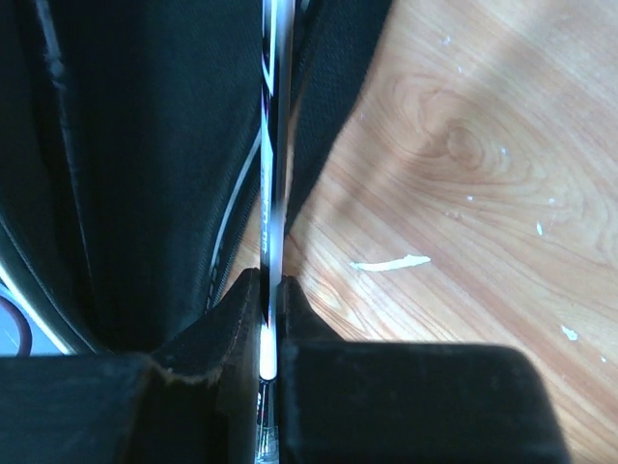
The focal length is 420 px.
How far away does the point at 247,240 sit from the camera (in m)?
0.195

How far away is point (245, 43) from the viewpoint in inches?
5.70

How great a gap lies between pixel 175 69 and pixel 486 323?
0.160 meters

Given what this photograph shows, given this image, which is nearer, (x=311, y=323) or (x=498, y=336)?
(x=311, y=323)

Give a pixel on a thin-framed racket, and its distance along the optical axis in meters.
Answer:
[275, 145], 0.103 meters

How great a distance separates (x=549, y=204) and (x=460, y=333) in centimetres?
6.7

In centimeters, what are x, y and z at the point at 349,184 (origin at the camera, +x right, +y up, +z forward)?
(1.5, 1.8, 16.1)

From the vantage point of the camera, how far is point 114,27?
15.6 centimetres

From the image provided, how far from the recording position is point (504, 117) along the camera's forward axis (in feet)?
0.429

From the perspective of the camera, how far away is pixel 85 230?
20.0 cm

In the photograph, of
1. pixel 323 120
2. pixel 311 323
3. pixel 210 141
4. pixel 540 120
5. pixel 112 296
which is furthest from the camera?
pixel 112 296

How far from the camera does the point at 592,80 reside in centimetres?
11.8

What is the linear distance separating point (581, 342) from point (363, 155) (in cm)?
10.9

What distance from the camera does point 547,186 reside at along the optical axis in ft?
0.449

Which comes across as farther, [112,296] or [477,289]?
[112,296]

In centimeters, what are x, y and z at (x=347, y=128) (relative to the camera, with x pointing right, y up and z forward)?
(1.4, 3.7, 15.0)

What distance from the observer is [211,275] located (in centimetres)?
20.5

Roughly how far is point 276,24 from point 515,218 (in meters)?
0.105
